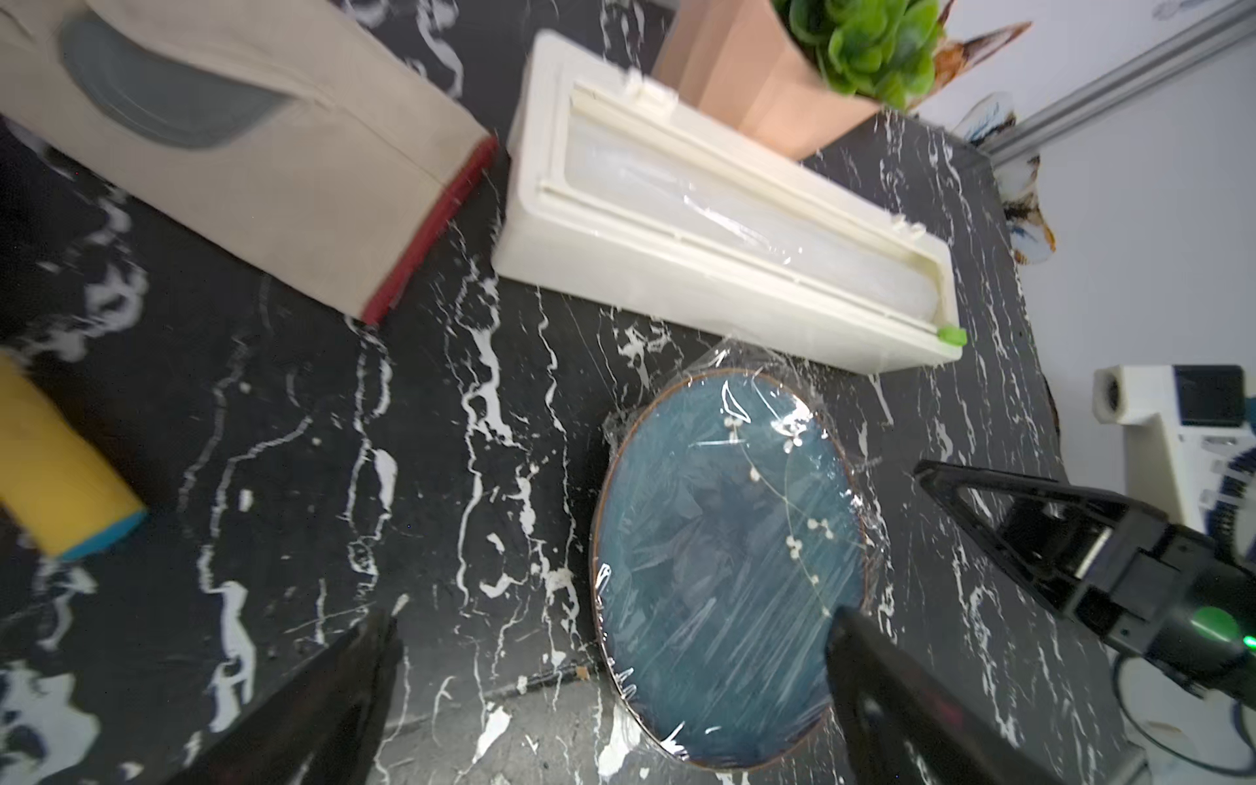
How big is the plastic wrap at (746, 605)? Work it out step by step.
Actual size ≈ 20.8 cm
Endpoints: (651, 403), (806, 733)
Size in the image = √((806 - 651)² + (733 - 403)²) = 365 px
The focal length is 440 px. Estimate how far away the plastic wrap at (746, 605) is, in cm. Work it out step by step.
Distance = focal length × actual size / size in the image = 440 × 20.8 / 365 = 25.1 cm
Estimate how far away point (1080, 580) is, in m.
0.22
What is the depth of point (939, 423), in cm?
43.5
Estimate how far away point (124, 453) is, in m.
0.17
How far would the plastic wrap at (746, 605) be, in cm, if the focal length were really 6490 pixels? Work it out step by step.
Distance = focal length × actual size / size in the image = 6490 × 20.8 / 365 = 369.8 cm
